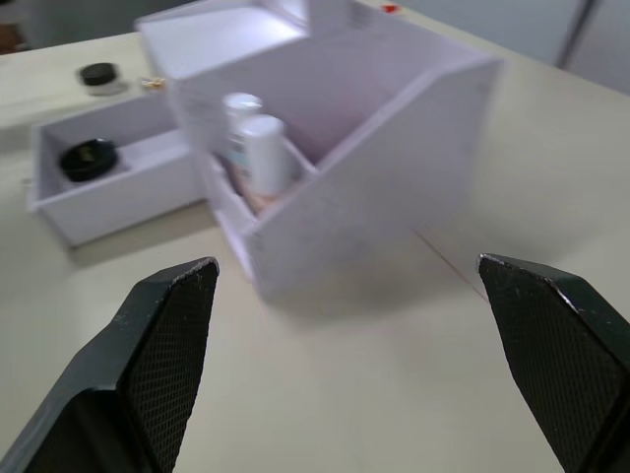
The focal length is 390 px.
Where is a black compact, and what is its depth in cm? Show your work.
Location: (93, 158)
Edge pixels: (63, 172), (115, 149)
Apparent span = √((115 − 63)² + (172 − 149)²) = 57 px
Actual span ≈ 5.1 cm
Distance from the camera = focal length × actual span / apparent span = 390 × 5.1 / 57 = 34.9 cm
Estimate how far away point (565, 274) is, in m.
0.08
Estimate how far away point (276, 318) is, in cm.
27.0
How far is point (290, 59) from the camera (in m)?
0.30
